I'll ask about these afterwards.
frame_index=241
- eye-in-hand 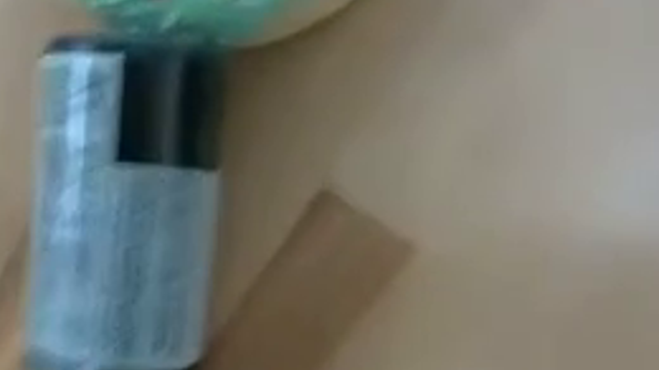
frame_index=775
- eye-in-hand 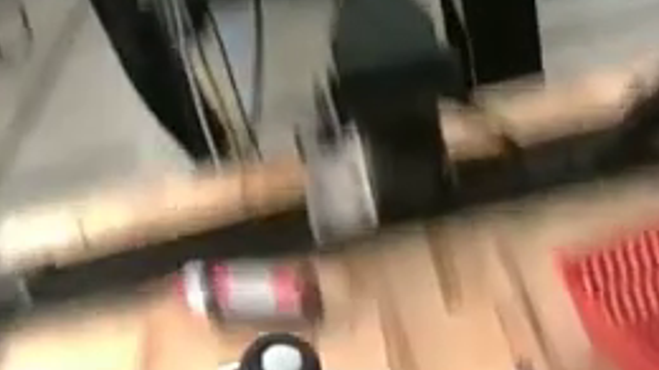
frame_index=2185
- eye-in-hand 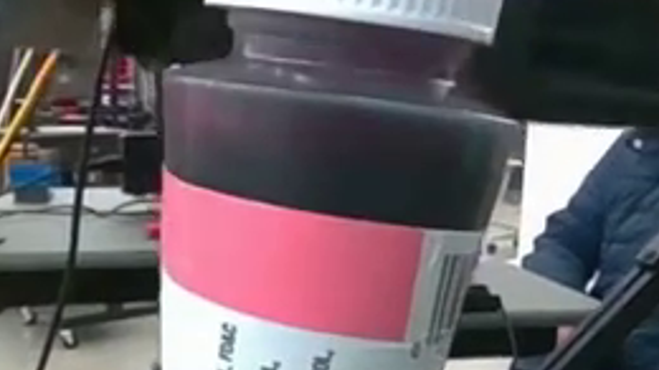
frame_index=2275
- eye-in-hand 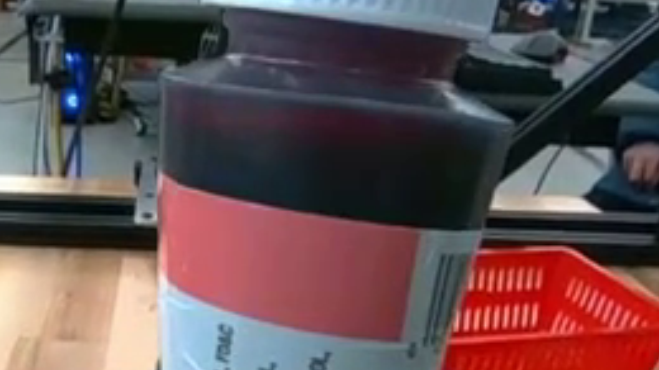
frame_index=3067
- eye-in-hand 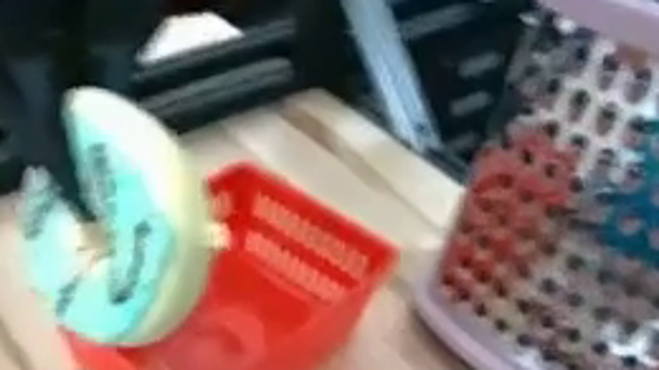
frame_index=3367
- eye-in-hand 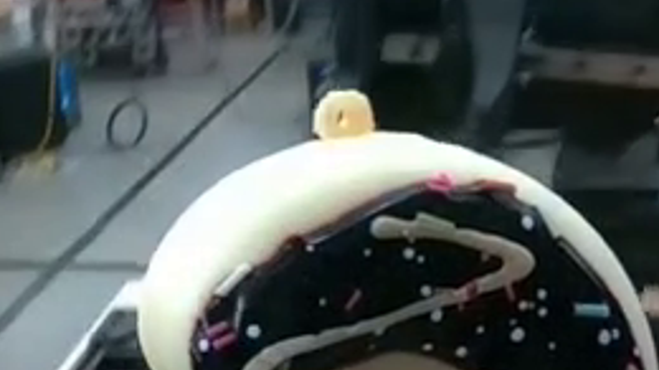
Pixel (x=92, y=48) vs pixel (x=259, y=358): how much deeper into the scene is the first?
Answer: Around 514.4cm
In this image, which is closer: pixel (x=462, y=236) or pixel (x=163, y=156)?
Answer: Pixel (x=462, y=236)
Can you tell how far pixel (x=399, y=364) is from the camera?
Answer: Around 10.1cm
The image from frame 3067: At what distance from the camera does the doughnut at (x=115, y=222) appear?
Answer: Around 24.9cm
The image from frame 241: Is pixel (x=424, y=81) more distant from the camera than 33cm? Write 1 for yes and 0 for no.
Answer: 0
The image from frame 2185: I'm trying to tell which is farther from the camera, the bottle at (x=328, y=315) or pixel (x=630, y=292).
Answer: Pixel (x=630, y=292)
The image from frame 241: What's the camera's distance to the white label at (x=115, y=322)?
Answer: Around 14.0cm
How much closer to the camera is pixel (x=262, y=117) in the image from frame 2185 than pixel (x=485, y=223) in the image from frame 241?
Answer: 10.0cm
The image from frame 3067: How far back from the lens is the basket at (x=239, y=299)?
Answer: Around 45.7cm
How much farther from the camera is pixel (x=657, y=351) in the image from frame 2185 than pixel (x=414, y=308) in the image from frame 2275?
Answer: 131.8cm
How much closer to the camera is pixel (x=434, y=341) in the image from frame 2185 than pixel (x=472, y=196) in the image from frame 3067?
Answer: 33.5cm
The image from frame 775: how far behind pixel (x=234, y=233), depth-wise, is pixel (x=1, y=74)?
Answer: Around 340.3cm
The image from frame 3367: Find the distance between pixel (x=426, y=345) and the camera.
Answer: Around 10.0cm
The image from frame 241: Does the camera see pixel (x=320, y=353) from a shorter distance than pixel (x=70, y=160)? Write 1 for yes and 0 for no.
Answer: 0
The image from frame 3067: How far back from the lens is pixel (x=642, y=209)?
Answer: Around 35.3cm
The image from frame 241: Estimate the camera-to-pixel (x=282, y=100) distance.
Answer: Around 17.0cm
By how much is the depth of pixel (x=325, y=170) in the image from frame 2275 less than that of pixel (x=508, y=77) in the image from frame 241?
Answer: 10.3cm
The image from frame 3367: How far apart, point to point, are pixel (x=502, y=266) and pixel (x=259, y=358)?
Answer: Around 3.1cm
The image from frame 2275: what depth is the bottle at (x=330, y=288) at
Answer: Around 6.6cm
